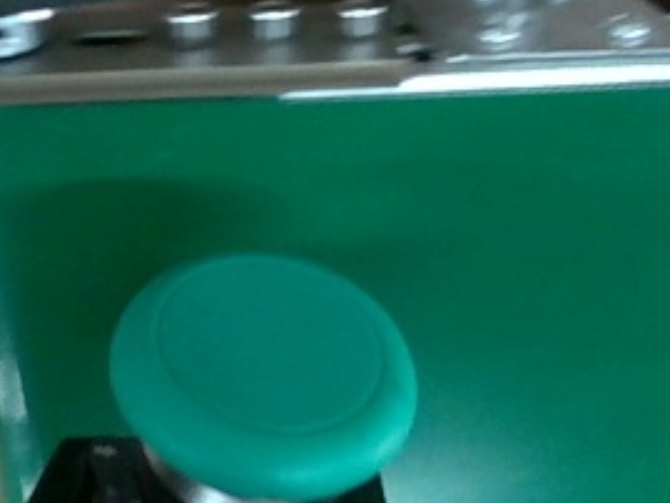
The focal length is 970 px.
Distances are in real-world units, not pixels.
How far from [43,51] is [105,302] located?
4.8 cm

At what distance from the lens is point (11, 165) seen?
156 mm

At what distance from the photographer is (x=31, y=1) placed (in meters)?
0.14

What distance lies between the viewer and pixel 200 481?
12.7 cm

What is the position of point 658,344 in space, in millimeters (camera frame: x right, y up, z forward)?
(66, -18, 206)

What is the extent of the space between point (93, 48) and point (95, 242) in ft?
0.11

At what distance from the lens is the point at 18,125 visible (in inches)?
5.98

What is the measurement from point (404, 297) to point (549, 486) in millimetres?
66

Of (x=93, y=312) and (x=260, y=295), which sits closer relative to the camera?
(x=260, y=295)

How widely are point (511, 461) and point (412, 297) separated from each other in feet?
0.17

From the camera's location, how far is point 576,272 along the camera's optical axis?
7.53 inches

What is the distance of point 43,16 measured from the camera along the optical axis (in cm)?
14.9

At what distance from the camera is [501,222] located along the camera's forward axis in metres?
0.18

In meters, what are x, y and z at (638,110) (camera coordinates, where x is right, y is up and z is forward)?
(0.053, 0.025, 0.172)

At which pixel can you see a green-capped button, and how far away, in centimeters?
(262, 379), 13.3 centimeters

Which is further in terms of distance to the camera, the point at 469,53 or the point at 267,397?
the point at 469,53

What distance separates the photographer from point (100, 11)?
6.18 inches
